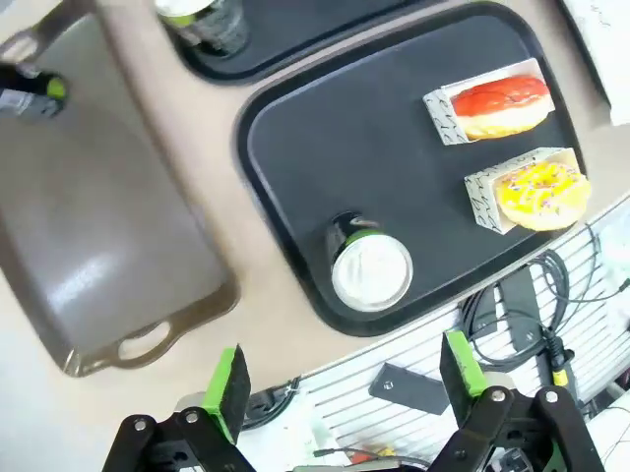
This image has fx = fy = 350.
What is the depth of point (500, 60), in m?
0.300
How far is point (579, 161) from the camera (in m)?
0.330
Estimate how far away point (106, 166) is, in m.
0.310
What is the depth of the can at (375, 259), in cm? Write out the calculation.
True size: about 5.3 cm
Endpoints: (330, 265), (409, 255)
Apparent size = sqrt((409 - 330)^2 + (265 - 255)^2) = 80 px
Distance = focal length * true size / apparent size = 350 * 5.3 / 80 = 23.2 cm
